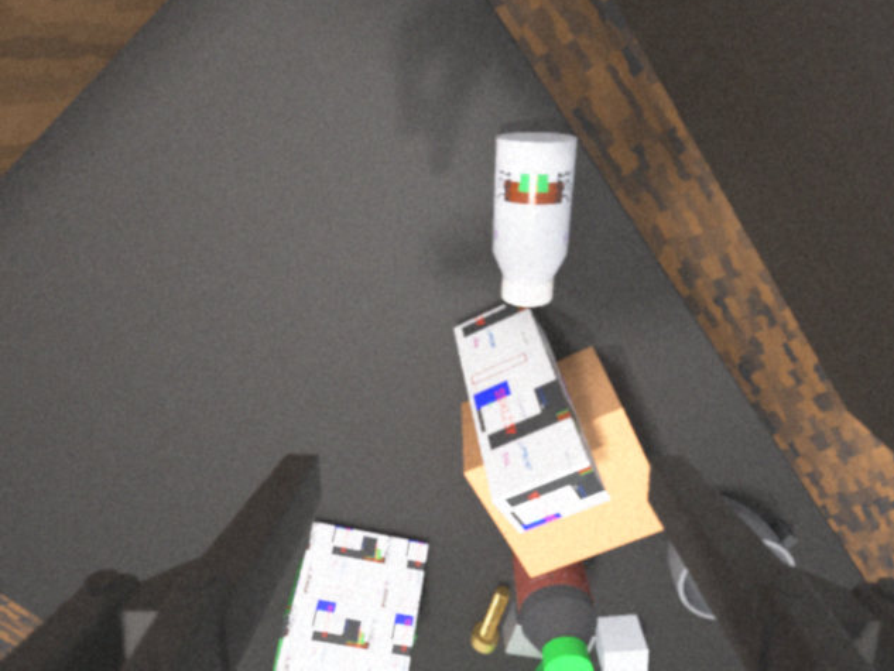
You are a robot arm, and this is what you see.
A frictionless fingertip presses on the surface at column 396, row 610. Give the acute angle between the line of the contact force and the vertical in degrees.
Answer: 54 deg
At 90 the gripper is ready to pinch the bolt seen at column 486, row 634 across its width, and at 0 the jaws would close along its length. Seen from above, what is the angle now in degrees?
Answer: 75 deg
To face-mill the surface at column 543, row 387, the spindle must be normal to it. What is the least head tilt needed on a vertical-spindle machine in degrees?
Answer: 72 deg
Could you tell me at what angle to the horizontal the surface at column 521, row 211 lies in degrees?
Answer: 23 deg
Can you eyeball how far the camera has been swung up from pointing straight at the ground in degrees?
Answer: 26 deg
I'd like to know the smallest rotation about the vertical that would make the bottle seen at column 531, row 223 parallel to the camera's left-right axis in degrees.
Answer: 90 deg
